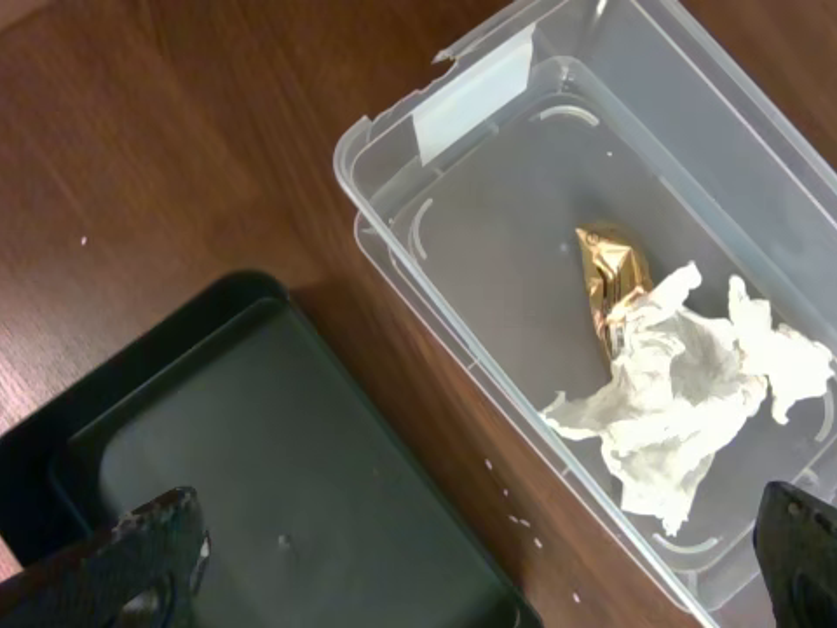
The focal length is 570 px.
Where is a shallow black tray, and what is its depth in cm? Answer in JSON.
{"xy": [227, 410], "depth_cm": 33.6}
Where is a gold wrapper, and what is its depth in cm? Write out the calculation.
Location: (614, 264)
Edges: (587, 295), (650, 281)
Size in pixels = √((650 - 587)² + (295 - 281)²) = 65 px
True size ≈ 4.0 cm
Depth = focal length × true size / size in pixels = 570 × 4.0 / 65 = 35.1 cm
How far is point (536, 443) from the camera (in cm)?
34.7
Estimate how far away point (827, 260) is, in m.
0.315
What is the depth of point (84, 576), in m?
0.067
